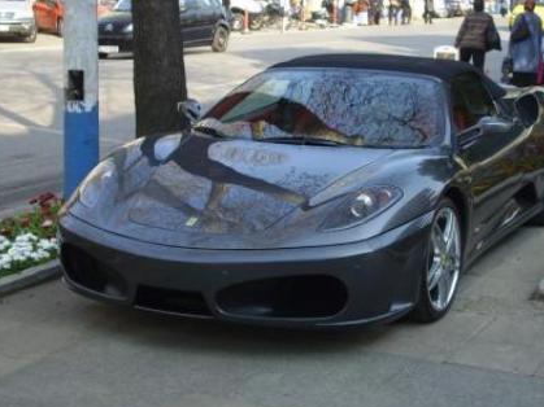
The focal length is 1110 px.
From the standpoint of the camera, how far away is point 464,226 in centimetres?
635

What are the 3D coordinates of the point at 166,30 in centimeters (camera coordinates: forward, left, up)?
(873, 83, 136)

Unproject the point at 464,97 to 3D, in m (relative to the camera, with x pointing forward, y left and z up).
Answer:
(7.10, -1.24, 0.68)

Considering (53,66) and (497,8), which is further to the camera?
(497,8)

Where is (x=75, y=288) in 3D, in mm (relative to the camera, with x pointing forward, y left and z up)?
(5865, 1025, -445)

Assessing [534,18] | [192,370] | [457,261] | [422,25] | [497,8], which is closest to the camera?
[192,370]

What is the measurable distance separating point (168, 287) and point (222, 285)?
0.29 meters

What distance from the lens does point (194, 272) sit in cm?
530

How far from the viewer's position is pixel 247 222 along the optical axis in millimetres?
5456

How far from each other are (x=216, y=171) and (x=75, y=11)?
7.83ft

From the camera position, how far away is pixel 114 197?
5911mm

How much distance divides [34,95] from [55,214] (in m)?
9.82

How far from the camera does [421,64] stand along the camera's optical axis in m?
7.18

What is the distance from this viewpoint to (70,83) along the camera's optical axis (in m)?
7.97

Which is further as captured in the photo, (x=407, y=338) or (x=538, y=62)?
(x=538, y=62)

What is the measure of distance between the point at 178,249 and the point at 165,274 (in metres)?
0.13

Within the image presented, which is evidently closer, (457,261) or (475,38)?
(457,261)

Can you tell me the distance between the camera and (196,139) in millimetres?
6665

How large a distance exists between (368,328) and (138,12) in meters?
4.09

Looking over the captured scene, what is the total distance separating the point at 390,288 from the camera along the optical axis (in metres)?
5.45

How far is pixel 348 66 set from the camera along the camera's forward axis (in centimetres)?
707

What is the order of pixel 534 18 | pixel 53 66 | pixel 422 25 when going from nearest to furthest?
pixel 534 18, pixel 53 66, pixel 422 25

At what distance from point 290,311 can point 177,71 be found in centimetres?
392
